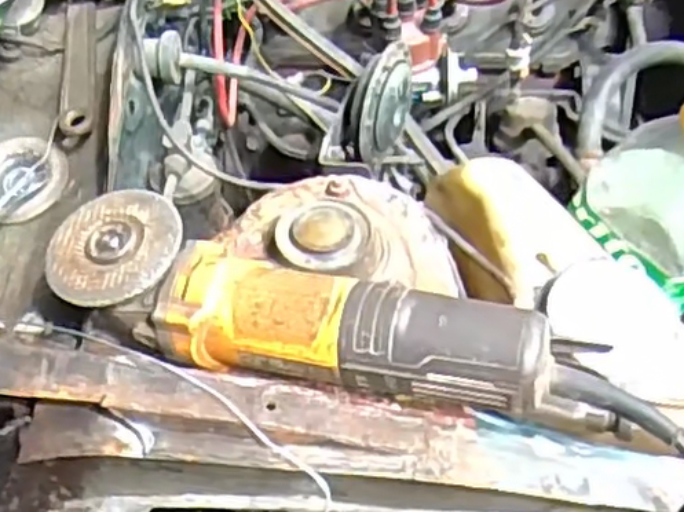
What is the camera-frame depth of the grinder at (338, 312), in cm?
48.4
